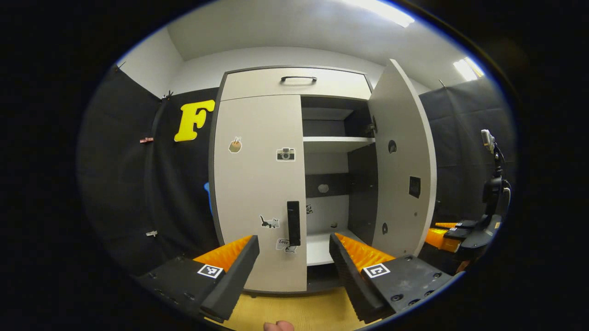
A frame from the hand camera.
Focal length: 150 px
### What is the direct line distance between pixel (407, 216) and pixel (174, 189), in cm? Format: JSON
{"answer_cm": 114.9}

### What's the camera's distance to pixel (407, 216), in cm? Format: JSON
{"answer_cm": 24.8}

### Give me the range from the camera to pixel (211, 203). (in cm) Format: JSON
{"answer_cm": 36.6}

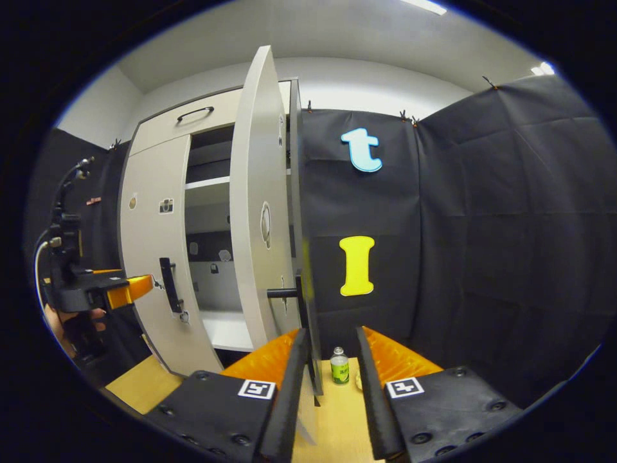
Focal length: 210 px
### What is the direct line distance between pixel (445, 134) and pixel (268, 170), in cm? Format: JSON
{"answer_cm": 93.2}

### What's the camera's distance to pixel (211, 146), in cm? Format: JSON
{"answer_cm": 48.9}

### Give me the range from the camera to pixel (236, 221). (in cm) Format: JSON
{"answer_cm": 14.8}

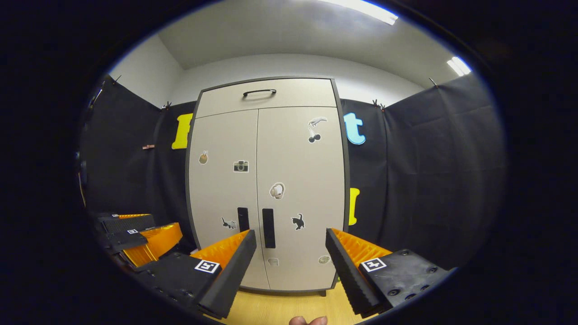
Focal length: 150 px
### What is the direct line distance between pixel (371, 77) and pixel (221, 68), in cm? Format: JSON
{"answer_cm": 156.0}

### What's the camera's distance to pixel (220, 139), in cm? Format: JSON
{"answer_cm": 45.9}

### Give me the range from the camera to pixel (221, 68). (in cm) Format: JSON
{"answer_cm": 104.4}

